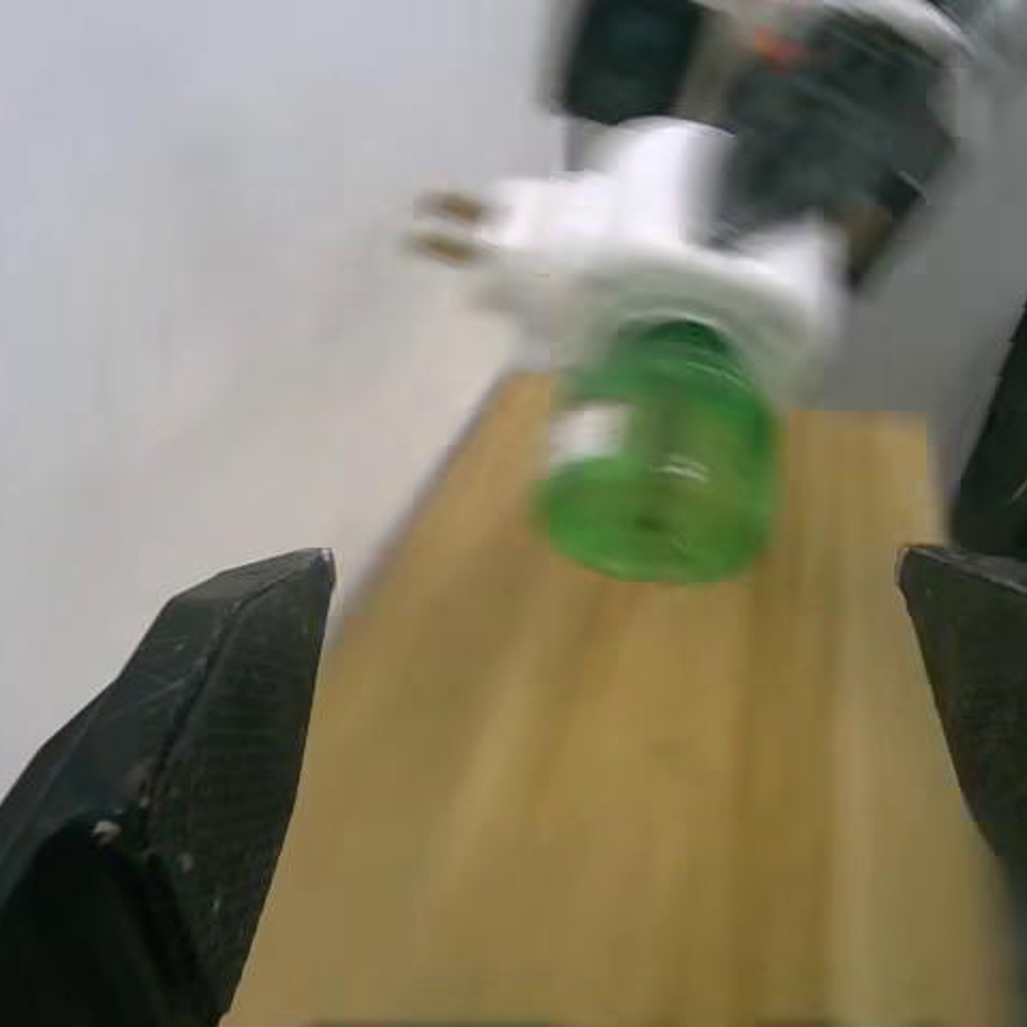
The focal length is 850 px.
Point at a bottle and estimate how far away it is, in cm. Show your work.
Location: (657, 491)
Endpoints: (640, 579), (691, 321)
Span in pixels = sqrt((691 - 640)^2 + (579 - 321)^2) = 263 px
Real span: about 4.9 cm
Depth = focal length * real span / span in pixels = 850 * 4.9 / 263 = 15.8 cm
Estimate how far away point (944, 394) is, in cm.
80.4
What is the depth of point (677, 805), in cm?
34.6
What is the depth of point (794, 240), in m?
0.157
